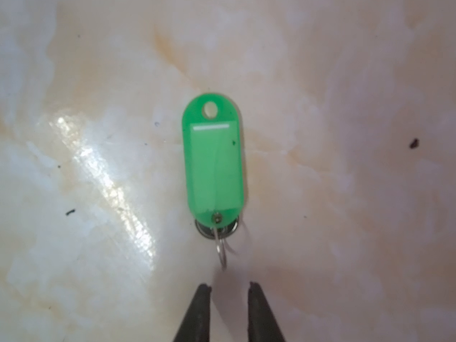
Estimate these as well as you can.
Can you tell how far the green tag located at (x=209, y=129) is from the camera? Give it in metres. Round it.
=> 0.09 metres
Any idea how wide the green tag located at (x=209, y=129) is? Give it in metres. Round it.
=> 0.02 metres
